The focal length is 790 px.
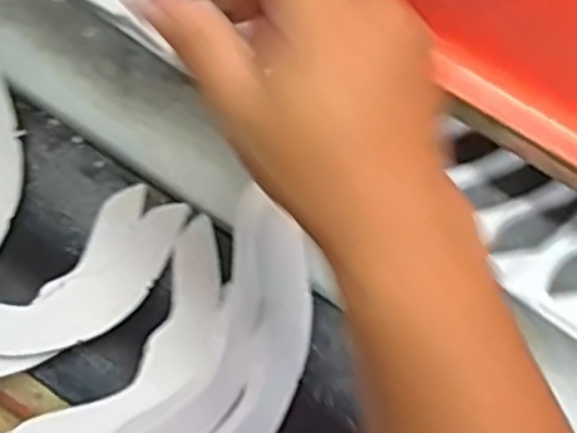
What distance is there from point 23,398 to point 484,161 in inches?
12.44

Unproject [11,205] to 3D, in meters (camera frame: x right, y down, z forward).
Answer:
(-0.172, -0.007, 0.481)

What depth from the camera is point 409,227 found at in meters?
0.290

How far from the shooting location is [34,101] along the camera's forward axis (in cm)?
49.4

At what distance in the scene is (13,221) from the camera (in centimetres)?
48.4

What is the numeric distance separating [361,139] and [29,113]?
1.014ft

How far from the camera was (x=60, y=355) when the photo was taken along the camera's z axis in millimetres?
469

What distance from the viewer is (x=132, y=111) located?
49.3cm

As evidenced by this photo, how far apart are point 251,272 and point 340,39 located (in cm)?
23.2

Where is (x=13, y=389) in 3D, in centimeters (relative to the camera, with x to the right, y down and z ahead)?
(-16.2, 10.1, 46.3)

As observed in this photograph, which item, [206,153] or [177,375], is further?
[206,153]

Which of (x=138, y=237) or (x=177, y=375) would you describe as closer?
(x=177, y=375)

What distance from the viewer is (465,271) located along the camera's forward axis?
0.292m

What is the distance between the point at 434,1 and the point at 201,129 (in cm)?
17.1

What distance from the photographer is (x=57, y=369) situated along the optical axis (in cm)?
46.8

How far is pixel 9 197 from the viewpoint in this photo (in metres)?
0.480

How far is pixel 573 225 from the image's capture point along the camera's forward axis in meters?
0.505

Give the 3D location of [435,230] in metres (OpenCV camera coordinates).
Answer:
(0.053, 0.004, 0.290)

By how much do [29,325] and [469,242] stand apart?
0.270m

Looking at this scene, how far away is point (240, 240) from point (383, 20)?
229 mm
